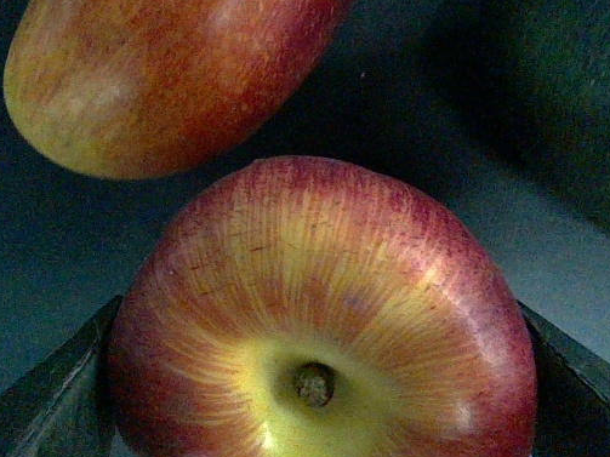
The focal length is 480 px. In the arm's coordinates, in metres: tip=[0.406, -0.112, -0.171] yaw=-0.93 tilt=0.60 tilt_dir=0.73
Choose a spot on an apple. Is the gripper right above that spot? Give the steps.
Apple: pixel (318, 312)
Spot straight below the gripper: (313, 316)
Offset right in the picture ≈ 0.000 m
Offset up in the picture ≈ 0.005 m
Picture right, in the arm's axes = (cos(yaw), sin(yaw)) = (cos(-0.93), sin(-0.93)) = (0.598, -0.802)
Picture up, in the arm's axes = (-sin(yaw), cos(yaw)) = (0.802, 0.598)
Move = offset right · picture right + offset up · picture up = 0.000 · (0.598, -0.802) + 0.005 · (0.802, 0.598) = (0.004, 0.003) m
Goal = tip + move = (0.406, -0.112) + (0.004, 0.003) = (0.410, -0.109) m
Length of the move = √(0.004² + 0.003²) = 0.005 m
Lined up (within 0.02 m)? 0.005 < 0.02, so yes
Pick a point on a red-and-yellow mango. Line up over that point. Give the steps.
Red-and-yellow mango: pixel (191, 32)
Spot straight below the gripper: (313, 316)
Offset right in the picture ≈ -0.022 m
Offset up in the picture ≈ 0.050 m
Picture right, in the arm's axes = (cos(yaw), sin(yaw)) = (cos(-0.93), sin(-0.93)) = (0.598, -0.802)
Picture up, in the arm's axes = (-sin(yaw), cos(yaw)) = (0.802, 0.598)
Move = offset right · picture right + offset up · picture up = -0.022 · (0.598, -0.802) + 0.050 · (0.802, 0.598) = (0.027, 0.048) m
Goal = tip + move = (0.406, -0.112) + (0.027, 0.048) = (0.433, -0.064) m
Length of the move = √(0.027² + 0.048²) = 0.055 m
Lined up to begin with (within 0.02 m)? 0.055 ≥ 0.02, so no
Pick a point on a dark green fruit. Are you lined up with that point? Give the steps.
Dark green fruit: pixel (598, 70)
Spot straight below the gripper: (313, 316)
Offset right in the picture ≈ 0.045 m
Offset up in the picture ≈ 0.044 m
Picture right, in the arm's axes = (cos(yaw), sin(yaw)) = (cos(-0.93), sin(-0.93)) = (0.598, -0.802)
Picture up, in the arm's axes = (-sin(yaw), cos(yaw)) = (0.802, 0.598)
Move = offset right · picture right + offset up · picture up = 0.045 · (0.598, -0.802) + 0.044 · (0.802, 0.598) = (0.062, -0.010) m
Goal = tip + move = (0.406, -0.112) + (0.062, -0.010) = (0.468, -0.122) m
Length of the move = √(0.062² + (-0.010)²) = 0.063 m
Lined up (within 0.02 m)? 0.063 ≥ 0.02, so no
